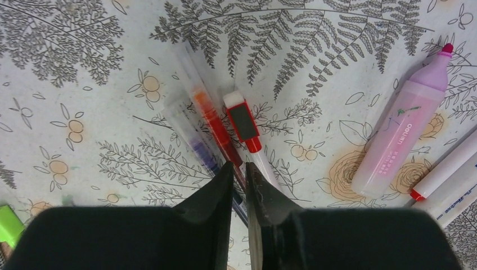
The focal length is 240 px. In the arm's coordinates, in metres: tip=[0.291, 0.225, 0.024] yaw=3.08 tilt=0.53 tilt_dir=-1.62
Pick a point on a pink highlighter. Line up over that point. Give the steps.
Pink highlighter: pixel (405, 135)
Where the gripper would land: (239, 157)
Offset right in the image: about 0.102 m
Offset up in the image: about 0.018 m
Image right, in the arm's axes = (cos(yaw), sin(yaw)) = (cos(3.08), sin(3.08)) = (-0.998, 0.062)
Image up, in the arm's axes = (-sin(yaw), cos(yaw)) = (-0.062, -0.998)
Move = offset right * image right + offset up * image up = 0.102 * (-0.998, 0.062) + 0.018 * (-0.062, -0.998) = (-0.103, -0.012) m
Target = tip + move = (0.291, 0.225) + (-0.103, -0.012) = (0.188, 0.213) m
Length of the move = sqrt((-0.103)^2 + (-0.012)^2) = 0.104 m
Lined up before moving (within 0.02 m)? 0.104 >= 0.02, so no
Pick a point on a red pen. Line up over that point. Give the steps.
Red pen: pixel (213, 121)
Where the gripper would land: (239, 157)
Offset right in the image: about -0.016 m
Offset up in the image: about 0.027 m
Image right, in the arm's axes = (cos(yaw), sin(yaw)) = (cos(3.08), sin(3.08)) = (-0.998, 0.062)
Image up, in the arm's axes = (-sin(yaw), cos(yaw)) = (-0.062, -0.998)
Move = offset right * image right + offset up * image up = -0.016 * (-0.998, 0.062) + 0.027 * (-0.062, -0.998) = (0.014, -0.028) m
Target = tip + move = (0.291, 0.225) + (0.014, -0.028) = (0.305, 0.197) m
Length of the move = sqrt(0.014^2 + (-0.028)^2) = 0.031 m
Lined up before moving (within 0.02 m)? 0.031 >= 0.02, so no
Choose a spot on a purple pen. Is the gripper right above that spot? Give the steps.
Purple pen: pixel (197, 148)
Where the gripper would land: (239, 157)
Offset right in the image: about -0.028 m
Offset up in the image: about 0.007 m
Image right, in the arm's axes = (cos(yaw), sin(yaw)) = (cos(3.08), sin(3.08)) = (-0.998, 0.062)
Image up, in the arm's axes = (-sin(yaw), cos(yaw)) = (-0.062, -0.998)
Move = offset right * image right + offset up * image up = -0.028 * (-0.998, 0.062) + 0.007 * (-0.062, -0.998) = (0.028, -0.009) m
Target = tip + move = (0.291, 0.225) + (0.028, -0.009) = (0.319, 0.216) m
Length of the move = sqrt(0.028^2 + (-0.009)^2) = 0.029 m
Lined up (within 0.02 m)? 0.029 >= 0.02, so no
